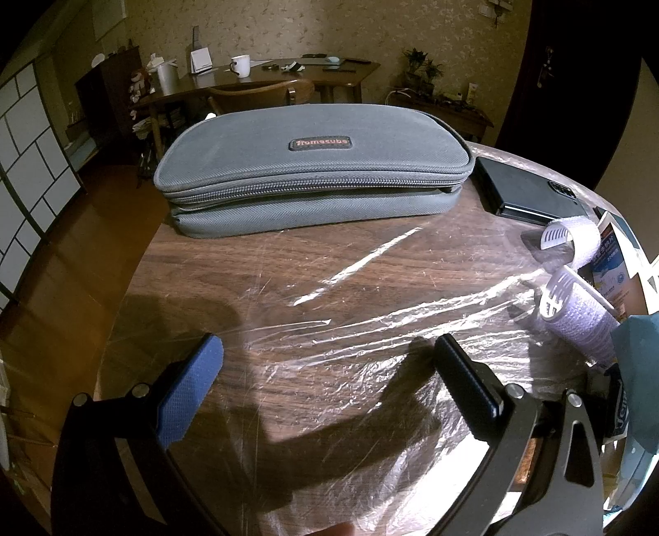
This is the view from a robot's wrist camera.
[INFO] point (475, 93) observed depth: 105 centimeters.
[INFO] Euclidean point (361, 443)–point (475, 93): 172 centimeters.
[INFO] point (215, 406) z distance from camera: 7 centimeters.
[INFO] point (190, 188) depth from viewpoint: 10 centimeters.
[INFO] point (276, 67) to point (344, 275) straight line: 132 centimeters.
[INFO] z offset point (276, 67) from point (361, 443): 87 centimeters.
[INFO] camera distance difference point (448, 118) vs point (344, 275): 100 centimeters.
